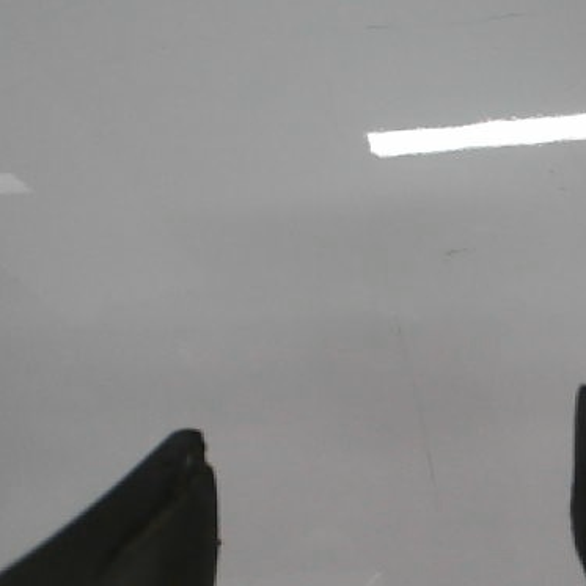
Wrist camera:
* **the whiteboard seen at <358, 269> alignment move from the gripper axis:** 0.016 m left and 0.053 m down
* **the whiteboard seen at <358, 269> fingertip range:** 0.238 m
